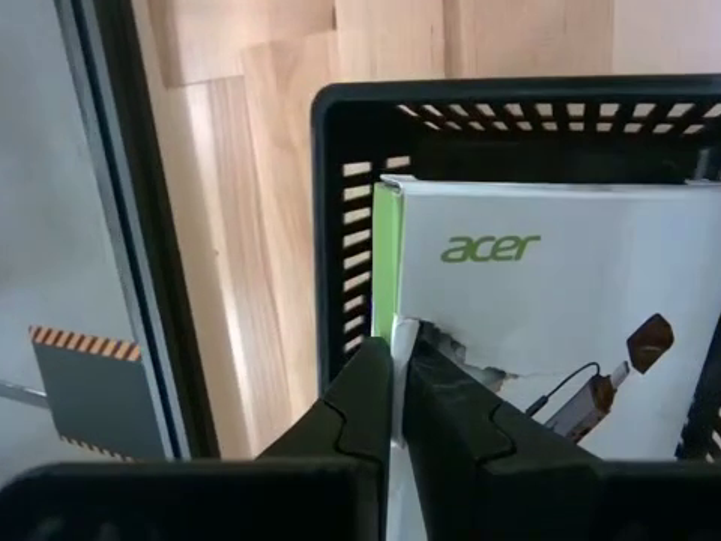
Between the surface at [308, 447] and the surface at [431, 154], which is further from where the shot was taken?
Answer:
the surface at [431, 154]
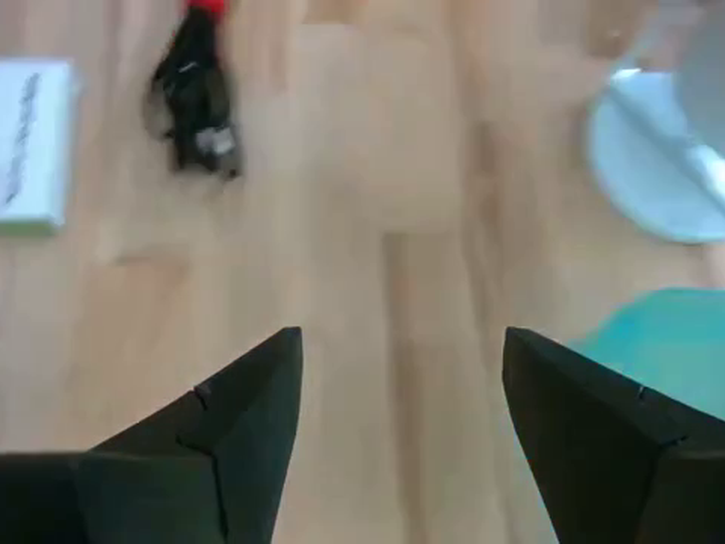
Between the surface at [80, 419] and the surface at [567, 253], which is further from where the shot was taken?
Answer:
the surface at [567, 253]
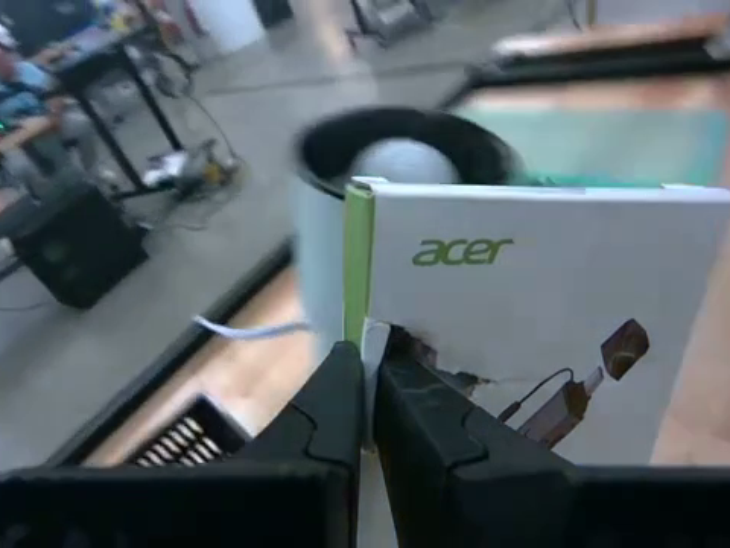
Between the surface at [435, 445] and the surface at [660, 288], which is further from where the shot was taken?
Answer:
the surface at [660, 288]
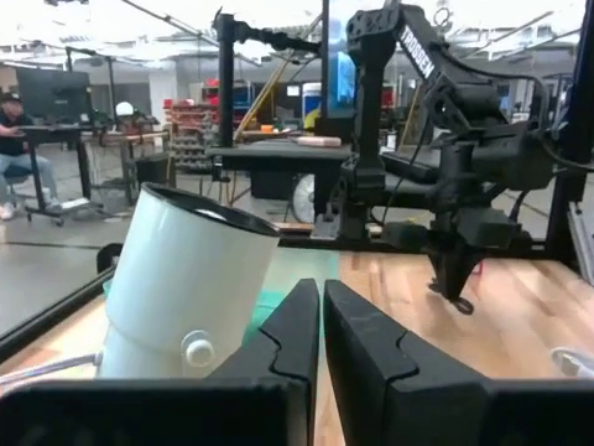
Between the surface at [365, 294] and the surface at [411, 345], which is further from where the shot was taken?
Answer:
the surface at [365, 294]
